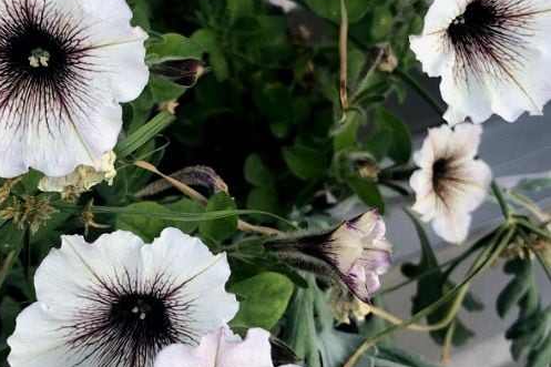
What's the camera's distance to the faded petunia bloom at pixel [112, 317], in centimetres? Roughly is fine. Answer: 40cm
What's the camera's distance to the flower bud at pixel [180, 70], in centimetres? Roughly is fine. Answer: 41cm
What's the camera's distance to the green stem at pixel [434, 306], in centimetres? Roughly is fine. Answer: 48cm
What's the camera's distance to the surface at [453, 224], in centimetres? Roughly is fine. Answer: 55cm
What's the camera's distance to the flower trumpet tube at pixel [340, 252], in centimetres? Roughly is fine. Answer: 41cm
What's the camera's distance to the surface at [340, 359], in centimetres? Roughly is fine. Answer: 50cm
